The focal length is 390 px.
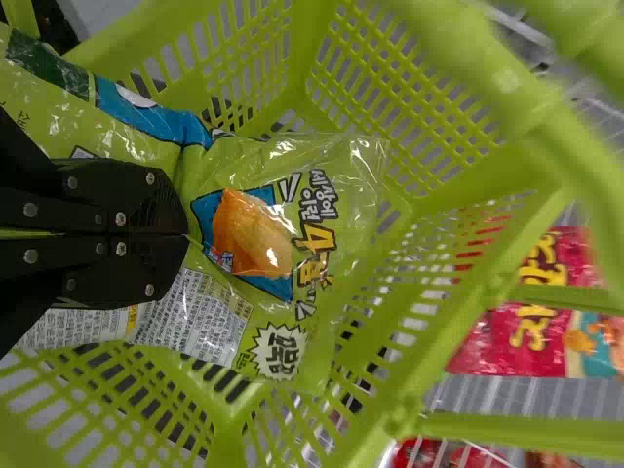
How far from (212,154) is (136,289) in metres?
0.086

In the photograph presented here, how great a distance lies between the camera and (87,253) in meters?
0.116

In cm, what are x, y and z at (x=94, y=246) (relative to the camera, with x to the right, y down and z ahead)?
(-7.0, 0.5, 11.9)

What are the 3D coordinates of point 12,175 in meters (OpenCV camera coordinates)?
(-0.079, -0.015, 0.099)

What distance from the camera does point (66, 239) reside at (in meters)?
0.109

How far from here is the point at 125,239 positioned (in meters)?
0.134

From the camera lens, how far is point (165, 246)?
0.156 m

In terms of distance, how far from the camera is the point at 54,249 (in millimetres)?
103

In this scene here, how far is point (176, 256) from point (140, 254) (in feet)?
0.077

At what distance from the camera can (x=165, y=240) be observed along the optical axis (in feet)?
0.513

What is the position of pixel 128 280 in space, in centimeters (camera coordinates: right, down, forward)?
(-6.6, 1.7, 13.5)

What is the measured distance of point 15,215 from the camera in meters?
0.091

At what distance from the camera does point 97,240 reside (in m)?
0.121

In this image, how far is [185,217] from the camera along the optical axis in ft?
0.571
